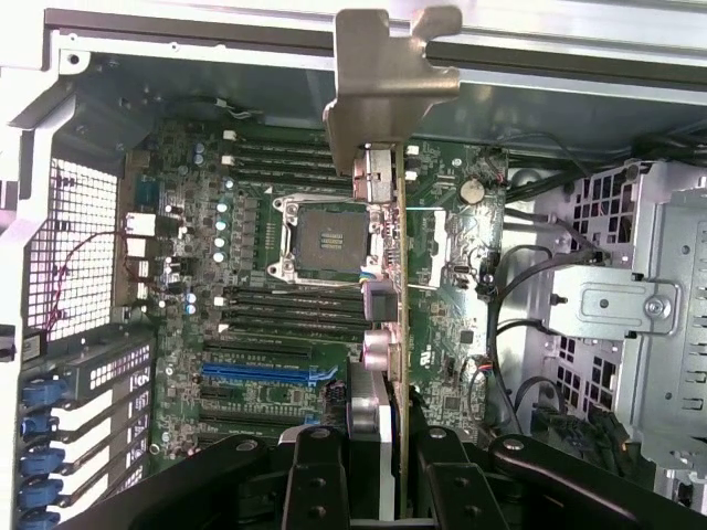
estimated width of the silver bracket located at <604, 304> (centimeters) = 4.8
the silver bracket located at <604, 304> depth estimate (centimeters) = 28.8
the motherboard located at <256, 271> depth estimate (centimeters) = 36.5
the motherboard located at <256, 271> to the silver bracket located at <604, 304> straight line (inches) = 10.3
